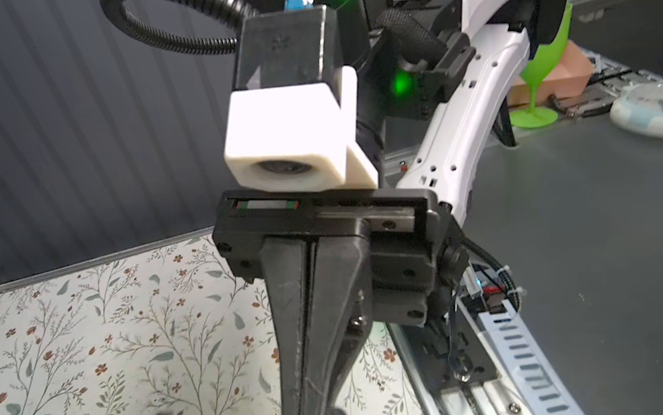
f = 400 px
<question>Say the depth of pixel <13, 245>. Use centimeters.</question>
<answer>67.0 cm</answer>
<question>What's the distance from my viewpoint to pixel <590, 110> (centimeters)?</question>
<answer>77.5 cm</answer>
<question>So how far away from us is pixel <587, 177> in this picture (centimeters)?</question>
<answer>66.0 cm</answer>
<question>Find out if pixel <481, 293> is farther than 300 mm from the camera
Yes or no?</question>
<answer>yes</answer>
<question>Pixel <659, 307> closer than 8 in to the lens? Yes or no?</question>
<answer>no</answer>
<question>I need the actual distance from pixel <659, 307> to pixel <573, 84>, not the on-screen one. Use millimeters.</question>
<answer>440 mm</answer>
